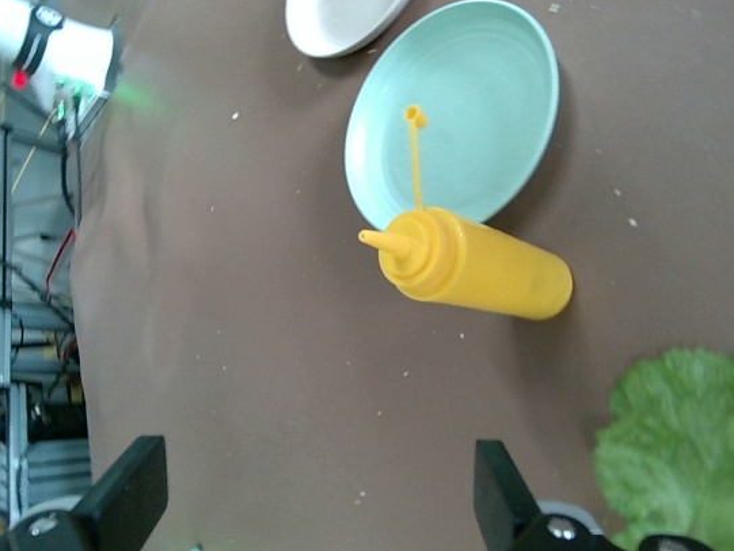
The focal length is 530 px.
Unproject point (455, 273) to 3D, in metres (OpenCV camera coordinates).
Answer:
(0.042, -0.001, 0.251)

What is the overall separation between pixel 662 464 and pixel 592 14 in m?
0.298

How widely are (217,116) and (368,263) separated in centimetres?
36.7

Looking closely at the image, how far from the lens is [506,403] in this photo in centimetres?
36.8

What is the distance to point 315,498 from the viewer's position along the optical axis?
47.5 centimetres

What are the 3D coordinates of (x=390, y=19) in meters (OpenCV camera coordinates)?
(0.021, -0.237, 0.478)

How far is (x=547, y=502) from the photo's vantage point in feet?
1.115

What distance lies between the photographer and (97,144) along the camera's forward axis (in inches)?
39.62

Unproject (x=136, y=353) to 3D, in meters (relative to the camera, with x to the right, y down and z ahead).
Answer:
(-0.331, 0.112, 0.750)

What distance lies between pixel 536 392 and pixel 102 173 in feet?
2.862

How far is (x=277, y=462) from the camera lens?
51.6 centimetres

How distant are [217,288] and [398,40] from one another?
355 mm

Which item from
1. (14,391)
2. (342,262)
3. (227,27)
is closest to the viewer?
(342,262)

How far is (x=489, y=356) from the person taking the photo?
0.382m

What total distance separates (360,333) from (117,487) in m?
0.352

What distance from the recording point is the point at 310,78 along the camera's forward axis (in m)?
0.578

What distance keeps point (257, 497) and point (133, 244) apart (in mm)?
467

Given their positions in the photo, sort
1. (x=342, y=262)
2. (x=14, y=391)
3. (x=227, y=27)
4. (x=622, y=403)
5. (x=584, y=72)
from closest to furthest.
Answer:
(x=622, y=403) < (x=584, y=72) < (x=342, y=262) < (x=227, y=27) < (x=14, y=391)

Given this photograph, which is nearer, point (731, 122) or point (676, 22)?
point (731, 122)

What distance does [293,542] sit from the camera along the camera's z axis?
1.590ft

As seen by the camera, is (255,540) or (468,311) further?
(255,540)

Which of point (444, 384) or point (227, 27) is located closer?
point (444, 384)

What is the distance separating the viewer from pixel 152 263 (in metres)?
0.762
